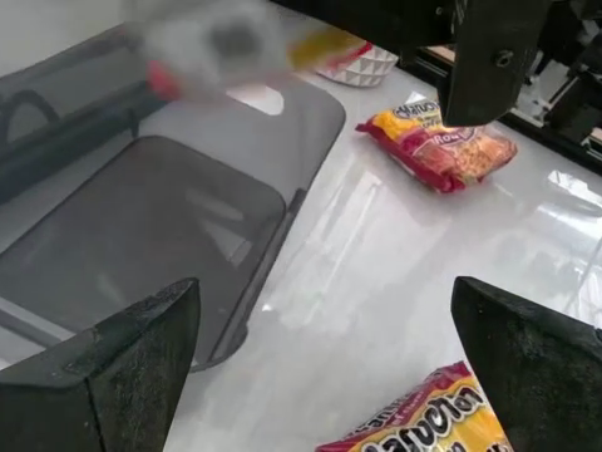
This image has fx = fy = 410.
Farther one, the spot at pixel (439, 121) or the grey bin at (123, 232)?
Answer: The spot at pixel (439, 121) is more distant.
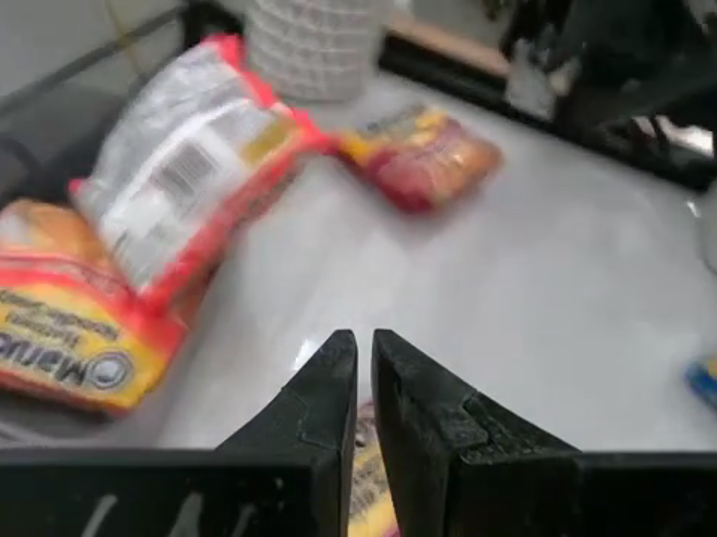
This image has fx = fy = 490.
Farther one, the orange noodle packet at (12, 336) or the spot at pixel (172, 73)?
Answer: The spot at pixel (172, 73) is more distant.
